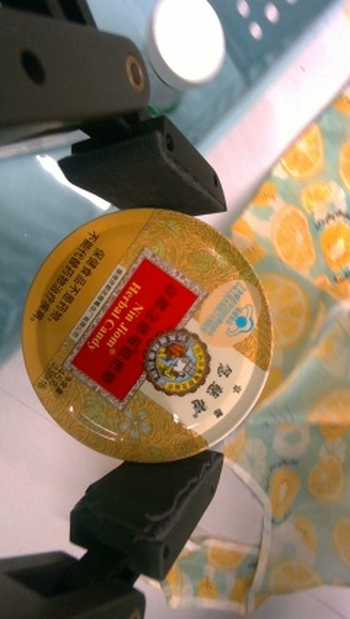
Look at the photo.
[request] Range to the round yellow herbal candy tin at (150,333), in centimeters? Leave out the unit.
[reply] 7.9
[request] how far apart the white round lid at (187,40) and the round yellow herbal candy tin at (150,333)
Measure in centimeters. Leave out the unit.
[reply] 16.6
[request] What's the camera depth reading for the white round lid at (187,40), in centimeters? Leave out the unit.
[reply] 16.1
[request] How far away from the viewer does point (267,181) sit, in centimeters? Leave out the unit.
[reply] 25.4
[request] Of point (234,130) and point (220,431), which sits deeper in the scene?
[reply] point (234,130)
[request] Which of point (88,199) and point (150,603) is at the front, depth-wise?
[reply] point (88,199)
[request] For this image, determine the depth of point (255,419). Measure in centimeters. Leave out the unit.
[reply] 28.3
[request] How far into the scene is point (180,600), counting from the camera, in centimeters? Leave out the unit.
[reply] 29.0
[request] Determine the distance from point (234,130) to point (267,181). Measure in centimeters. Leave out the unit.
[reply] 4.7
